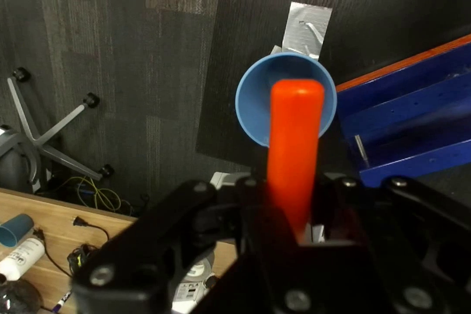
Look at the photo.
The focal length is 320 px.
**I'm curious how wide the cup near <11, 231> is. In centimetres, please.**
roughly 6.9 cm

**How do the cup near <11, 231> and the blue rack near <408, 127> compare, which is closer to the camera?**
the blue rack

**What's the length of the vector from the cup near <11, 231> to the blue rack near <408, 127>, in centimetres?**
roughly 110.3 cm

